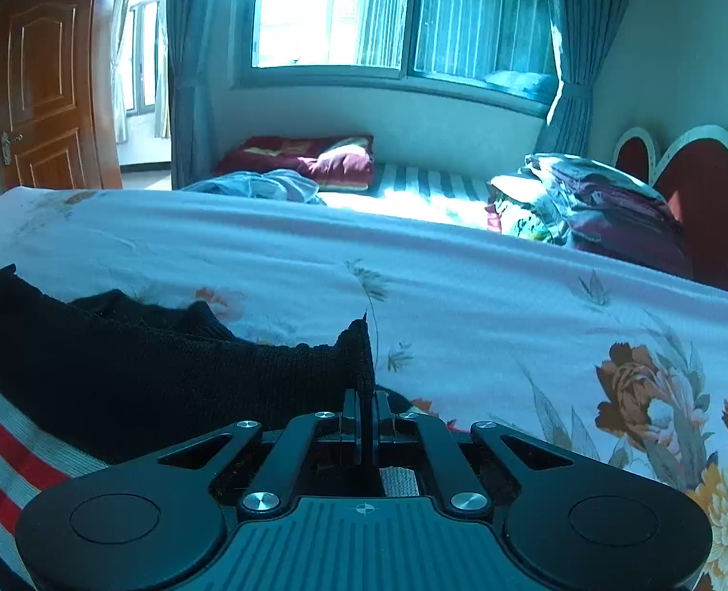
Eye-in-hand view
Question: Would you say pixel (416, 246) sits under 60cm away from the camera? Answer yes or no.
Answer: yes

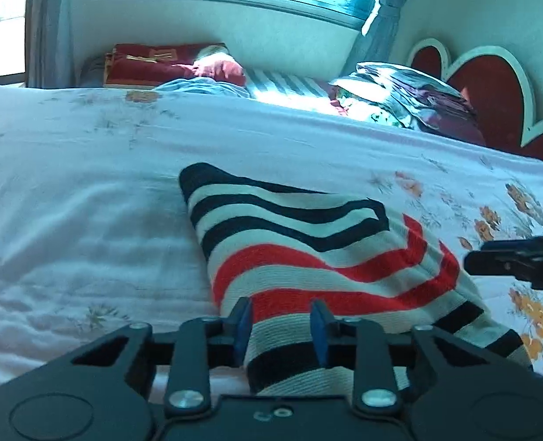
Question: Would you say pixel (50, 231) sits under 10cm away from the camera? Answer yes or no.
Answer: no

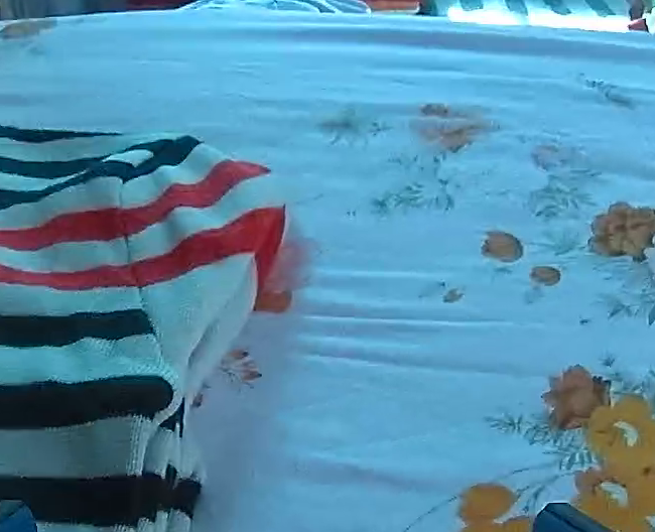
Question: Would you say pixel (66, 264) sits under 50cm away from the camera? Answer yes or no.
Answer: yes

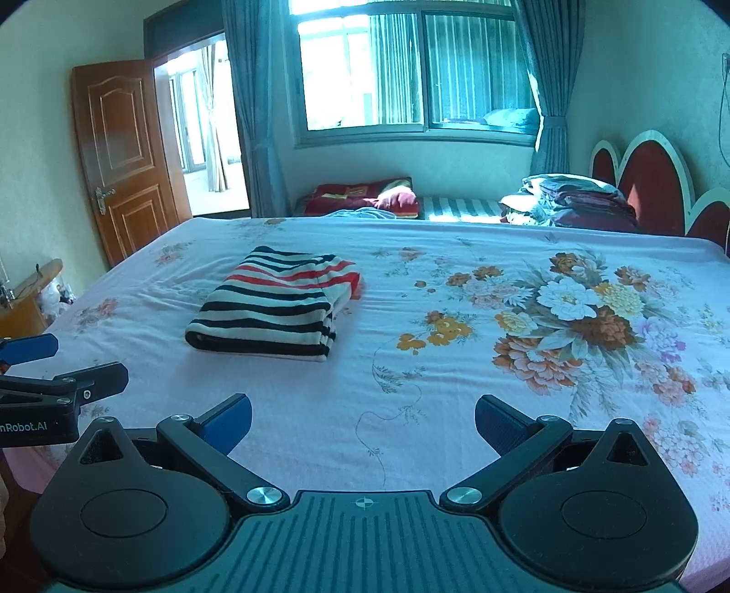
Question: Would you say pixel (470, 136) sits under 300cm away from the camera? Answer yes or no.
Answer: yes

